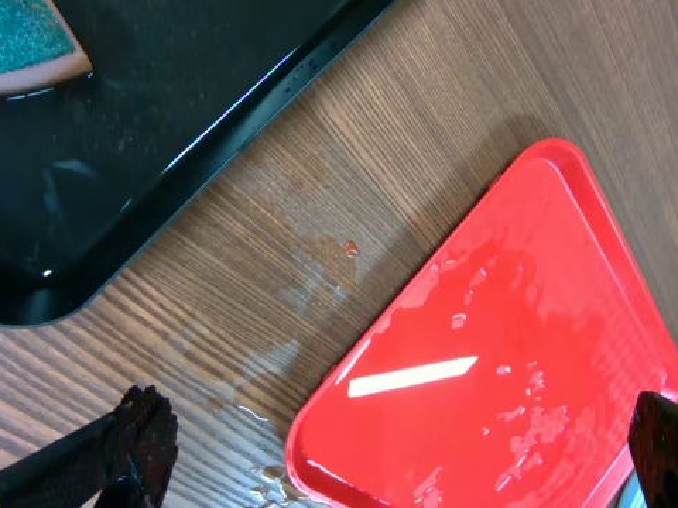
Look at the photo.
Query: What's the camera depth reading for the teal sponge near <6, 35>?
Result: 15.0 centimetres
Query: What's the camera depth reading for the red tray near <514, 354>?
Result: 37.6 centimetres
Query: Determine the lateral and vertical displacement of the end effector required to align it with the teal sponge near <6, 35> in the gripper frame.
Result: Left 13.0 centimetres; up 7.1 centimetres
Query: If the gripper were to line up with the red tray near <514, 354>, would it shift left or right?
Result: Right
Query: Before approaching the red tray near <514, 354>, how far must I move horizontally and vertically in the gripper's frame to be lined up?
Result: Right 9.3 centimetres; down 16.7 centimetres
